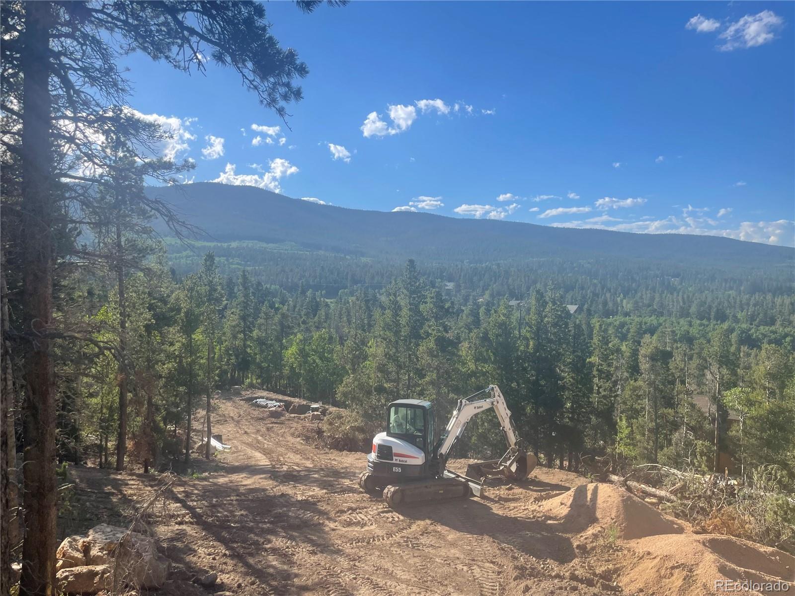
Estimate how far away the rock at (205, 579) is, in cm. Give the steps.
Endpoints: (193, 581), (217, 575)
Actual span: about 40.1 cm
Span in the image = sqrt((217 - 193)^2 + (581 - 575)^2) = 25 px
Focal length: about 490 px
Distance from the camera = focal length * actual span / span in the image = 490 * 40.1 / 25 = 786.0 cm
